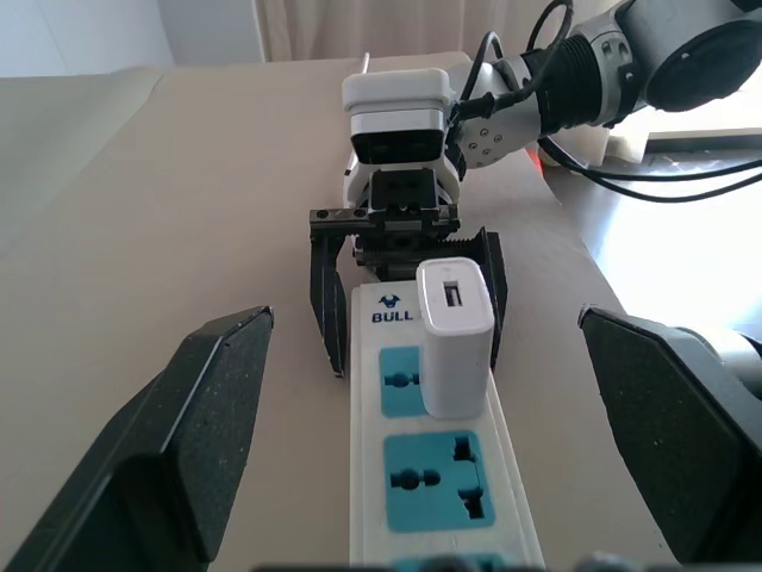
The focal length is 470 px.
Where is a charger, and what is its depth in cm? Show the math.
Location: (454, 294)
Endpoints: (453, 259), (459, 417)
Apparent span = √((459 − 453)² + (417 − 259)²) = 158 px
True span ≈ 6.1 cm
Depth = focal length × true span ÷ apparent span = 470 × 6.1 ÷ 158 = 18.1 cm
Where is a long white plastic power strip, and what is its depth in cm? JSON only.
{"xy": [385, 309], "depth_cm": 23.0}
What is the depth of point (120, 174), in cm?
44.0
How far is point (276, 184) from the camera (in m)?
0.408
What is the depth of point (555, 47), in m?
0.286
